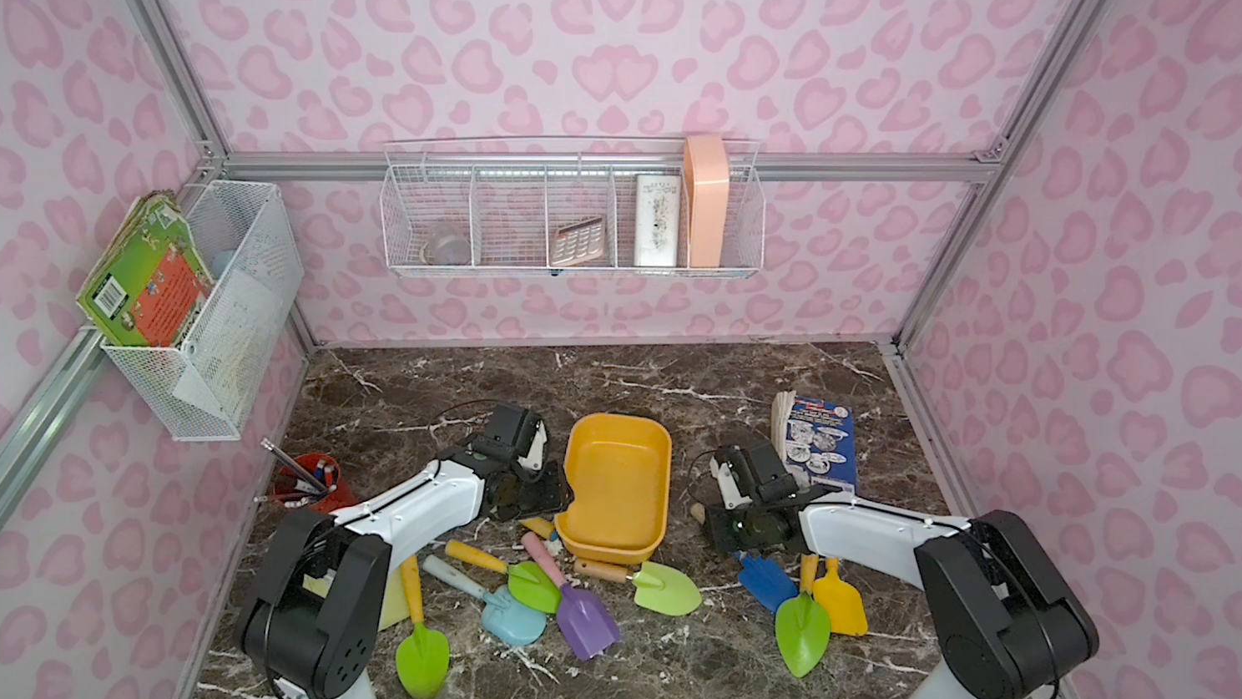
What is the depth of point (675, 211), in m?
0.944
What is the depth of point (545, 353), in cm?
122.6
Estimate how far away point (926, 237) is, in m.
1.098
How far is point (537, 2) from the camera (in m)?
0.824
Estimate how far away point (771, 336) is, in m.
1.270
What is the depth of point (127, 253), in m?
0.685
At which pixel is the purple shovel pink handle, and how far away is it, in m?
(588, 626), 0.868 m
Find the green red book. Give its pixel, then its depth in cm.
(148, 286), 73.2 cm
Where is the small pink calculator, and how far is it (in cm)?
(583, 240), 96.3 cm
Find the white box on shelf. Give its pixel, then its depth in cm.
(658, 197), 93.5 cm
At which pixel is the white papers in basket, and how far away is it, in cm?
(238, 316), 87.4 cm
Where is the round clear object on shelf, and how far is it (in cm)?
(442, 249), 94.8 cm
